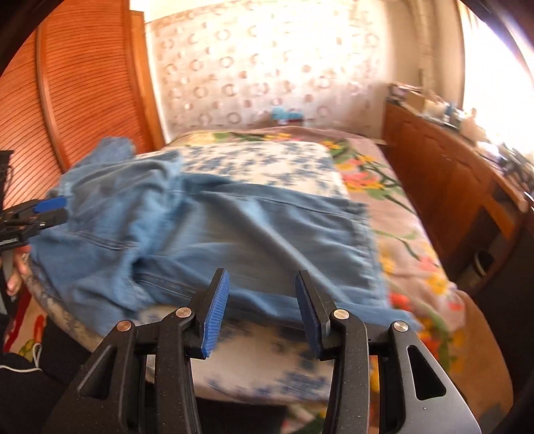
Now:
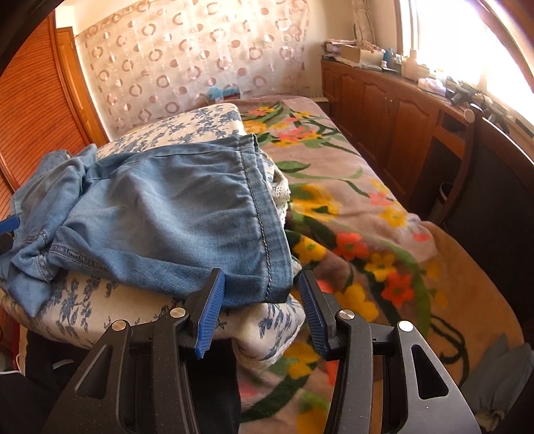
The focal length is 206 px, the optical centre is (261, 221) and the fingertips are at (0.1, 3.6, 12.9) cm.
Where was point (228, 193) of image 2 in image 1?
[352, 270]
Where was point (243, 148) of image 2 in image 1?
[358, 218]
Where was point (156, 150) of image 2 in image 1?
[262, 188]
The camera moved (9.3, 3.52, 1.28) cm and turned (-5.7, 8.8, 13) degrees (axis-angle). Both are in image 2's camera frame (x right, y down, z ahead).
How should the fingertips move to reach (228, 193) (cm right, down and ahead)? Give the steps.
In image 1: (352, 270)
Lens distortion: too large to triangulate
Estimated depth ≈ 17.6 cm
Right of the camera = (x - centre x) × depth / focal length = (228 - 261) × 17.6 / 206 = -2.8 cm
Down from the camera = (y - centre y) × depth / focal length = (193 - 221) × 17.6 / 206 = -2.4 cm
Offset = (right, down, depth) - fingertips = (-2.8, -2.4, 17.6) - (0.1, 3.6, 12.9) = (-2.9, -6.0, 4.7) cm
Is that point where the fingertips would close? no
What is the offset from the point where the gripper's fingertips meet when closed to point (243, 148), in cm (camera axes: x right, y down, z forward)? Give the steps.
In image 1: (358, 218)
Lens distortion: too large to triangulate
Estimated depth ≈ 21.6 cm
Right of the camera ≈ -2.0 cm
Down from the camera ≈ -8.1 cm
Offset = (right, down, depth) - fingertips = (-2.0, -8.1, 21.6) - (0.1, 3.6, 12.9) = (-2.1, -11.7, 8.7) cm
Is that point where the fingertips would close? no
